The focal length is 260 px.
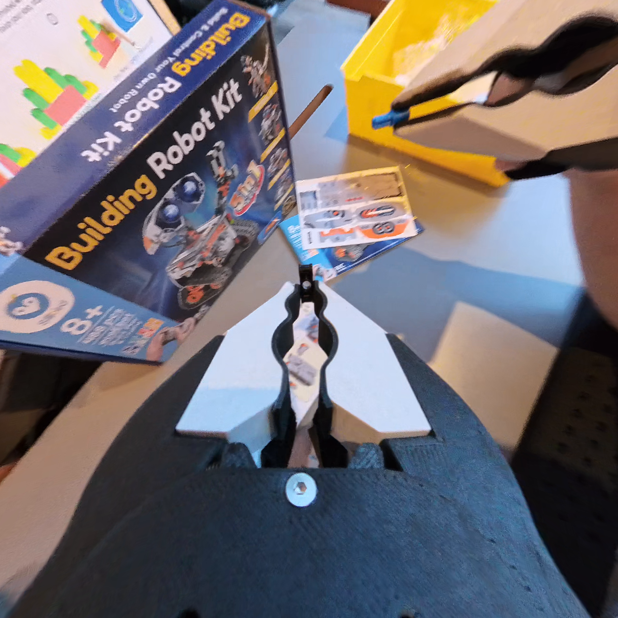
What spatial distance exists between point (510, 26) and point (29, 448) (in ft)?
1.94

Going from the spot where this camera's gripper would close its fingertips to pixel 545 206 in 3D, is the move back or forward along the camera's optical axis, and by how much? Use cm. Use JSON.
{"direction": "forward", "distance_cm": 22.6}

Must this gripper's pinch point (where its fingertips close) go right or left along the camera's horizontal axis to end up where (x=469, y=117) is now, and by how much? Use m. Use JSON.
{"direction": "right", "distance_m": 0.064}

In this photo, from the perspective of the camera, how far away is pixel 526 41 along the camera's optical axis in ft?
0.31

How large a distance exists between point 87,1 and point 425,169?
1.411 ft

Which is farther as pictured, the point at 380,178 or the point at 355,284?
the point at 380,178

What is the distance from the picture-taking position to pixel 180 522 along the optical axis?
4.6 cm

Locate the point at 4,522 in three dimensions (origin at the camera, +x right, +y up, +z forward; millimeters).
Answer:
(-372, -261, 317)

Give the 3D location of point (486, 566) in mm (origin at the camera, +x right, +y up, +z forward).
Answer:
(28, -41, 41)

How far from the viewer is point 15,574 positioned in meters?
0.30

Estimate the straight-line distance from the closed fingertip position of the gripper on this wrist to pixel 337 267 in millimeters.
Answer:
233

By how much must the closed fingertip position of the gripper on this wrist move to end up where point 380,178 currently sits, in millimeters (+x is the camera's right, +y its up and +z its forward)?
(116, 196, 266)

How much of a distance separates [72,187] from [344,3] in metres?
0.75

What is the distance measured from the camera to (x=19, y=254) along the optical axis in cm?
16.1

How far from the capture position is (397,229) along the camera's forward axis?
0.39 meters

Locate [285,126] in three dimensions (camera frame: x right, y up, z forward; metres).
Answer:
(-0.027, 0.208, 0.296)

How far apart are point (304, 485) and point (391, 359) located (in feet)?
0.15

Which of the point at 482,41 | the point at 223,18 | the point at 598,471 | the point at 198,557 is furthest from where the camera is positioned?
the point at 598,471

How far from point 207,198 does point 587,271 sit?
0.37 meters

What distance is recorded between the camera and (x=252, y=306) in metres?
0.38

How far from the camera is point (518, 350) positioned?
12.79 inches

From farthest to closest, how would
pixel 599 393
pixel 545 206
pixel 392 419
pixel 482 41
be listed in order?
pixel 545 206
pixel 599 393
pixel 482 41
pixel 392 419

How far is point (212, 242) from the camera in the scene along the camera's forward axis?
0.30m

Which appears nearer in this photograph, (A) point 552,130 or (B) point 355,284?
(A) point 552,130

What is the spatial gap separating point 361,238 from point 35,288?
0.35m

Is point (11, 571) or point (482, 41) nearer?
point (482, 41)

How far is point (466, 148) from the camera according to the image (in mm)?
114
